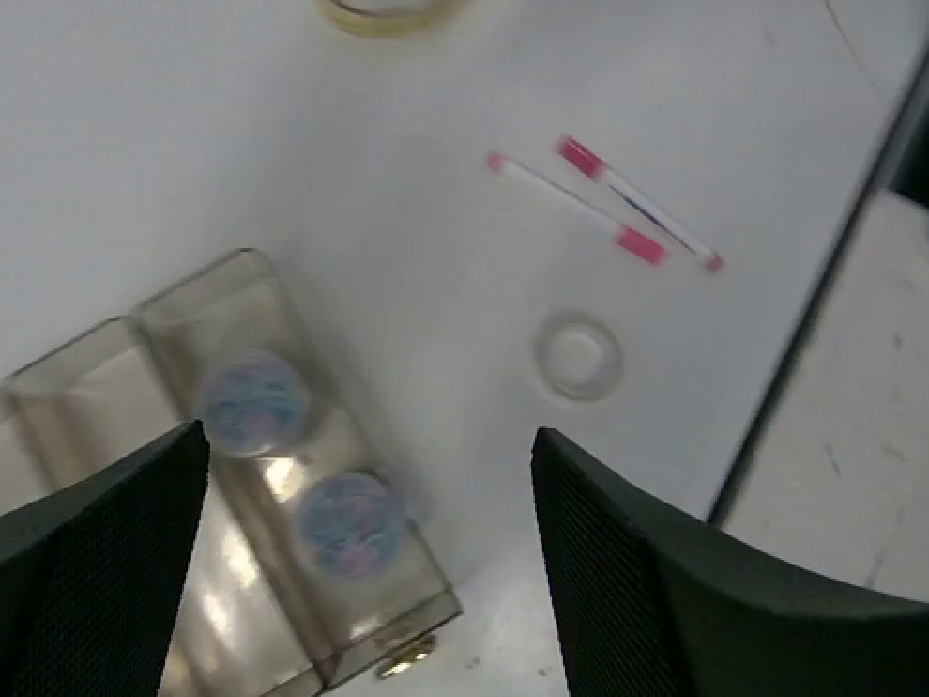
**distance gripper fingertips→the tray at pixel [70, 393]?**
351 millimeters

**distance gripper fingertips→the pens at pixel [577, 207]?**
342 millimeters

